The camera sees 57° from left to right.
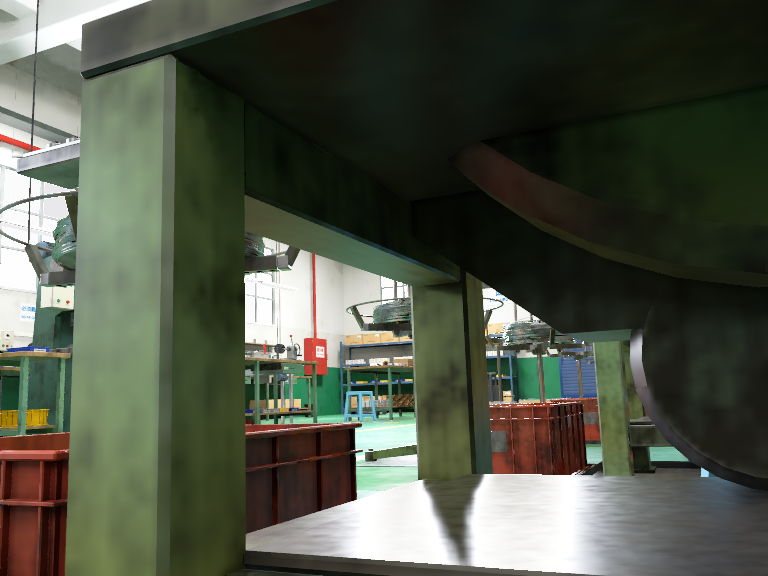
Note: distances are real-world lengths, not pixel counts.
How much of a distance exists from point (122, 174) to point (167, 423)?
0.157 m

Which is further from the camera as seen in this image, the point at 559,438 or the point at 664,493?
the point at 559,438

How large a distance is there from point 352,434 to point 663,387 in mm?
564

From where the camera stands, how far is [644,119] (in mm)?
550

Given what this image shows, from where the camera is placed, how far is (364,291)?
672.66 inches

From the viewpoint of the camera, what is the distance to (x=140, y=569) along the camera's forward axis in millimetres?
391

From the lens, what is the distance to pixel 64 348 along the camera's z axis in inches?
229.17

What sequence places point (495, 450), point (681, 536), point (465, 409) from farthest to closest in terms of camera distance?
1. point (495, 450)
2. point (465, 409)
3. point (681, 536)

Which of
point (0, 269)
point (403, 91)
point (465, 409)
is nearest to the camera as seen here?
point (403, 91)

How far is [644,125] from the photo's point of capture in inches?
21.61

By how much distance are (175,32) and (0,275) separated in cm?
985.7

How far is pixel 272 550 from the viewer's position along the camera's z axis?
0.444 metres

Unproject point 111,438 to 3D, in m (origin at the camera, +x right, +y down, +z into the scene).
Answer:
(-0.160, 0.088, 0.413)

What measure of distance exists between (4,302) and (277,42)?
32.147ft

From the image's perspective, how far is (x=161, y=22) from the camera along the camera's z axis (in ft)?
1.440

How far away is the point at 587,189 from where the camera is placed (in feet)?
1.842

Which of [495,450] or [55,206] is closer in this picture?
[495,450]

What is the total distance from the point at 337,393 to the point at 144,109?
1636.6cm

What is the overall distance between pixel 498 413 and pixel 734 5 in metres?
2.051

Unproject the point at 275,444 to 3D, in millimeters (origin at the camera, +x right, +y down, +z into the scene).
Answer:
(-140, 203, 909)

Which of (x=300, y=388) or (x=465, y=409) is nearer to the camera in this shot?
(x=465, y=409)

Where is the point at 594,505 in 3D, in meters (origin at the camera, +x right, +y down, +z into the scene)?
(0.173, 0.179, 0.577)

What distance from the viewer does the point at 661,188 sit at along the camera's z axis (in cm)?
53.8
